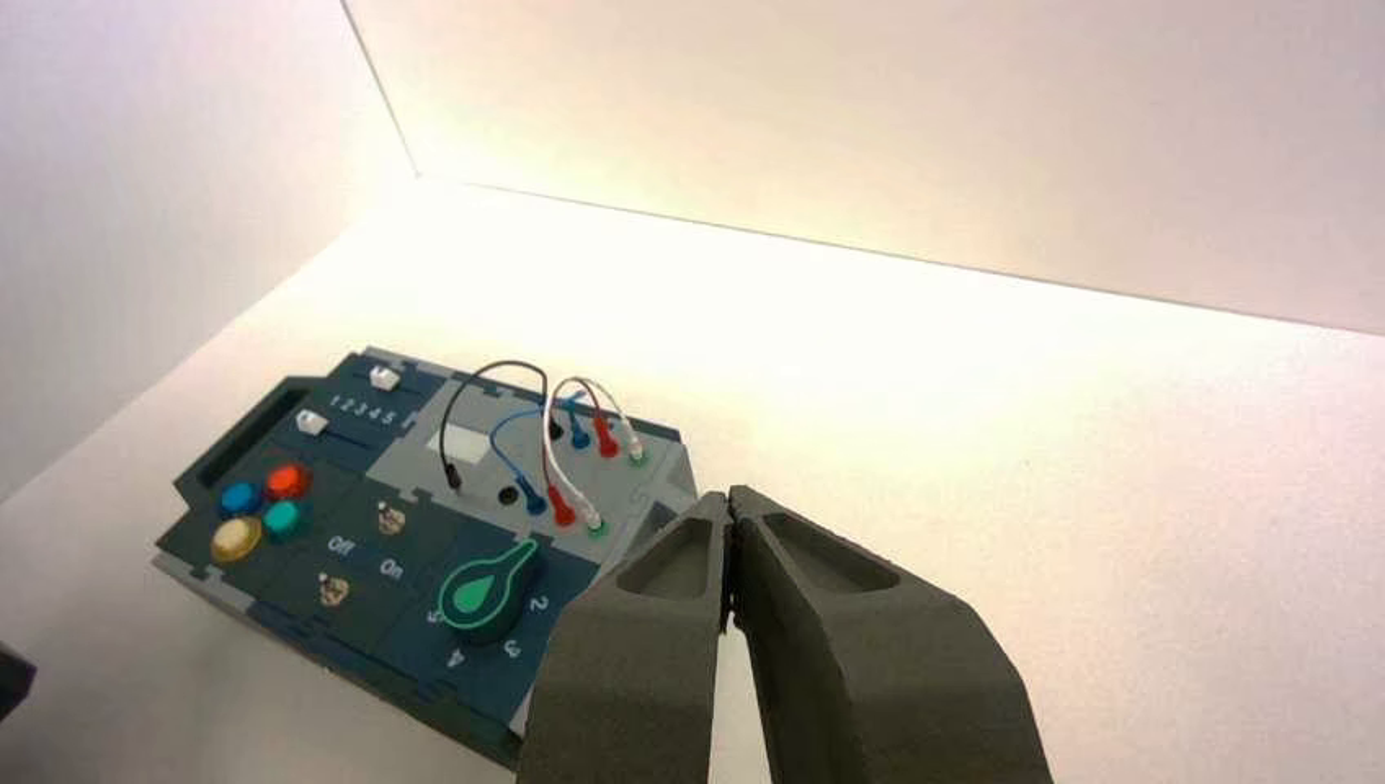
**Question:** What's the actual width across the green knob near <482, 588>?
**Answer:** 5.0 centimetres, roughly.

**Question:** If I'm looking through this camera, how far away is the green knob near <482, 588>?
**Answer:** 38.4 centimetres, roughly.

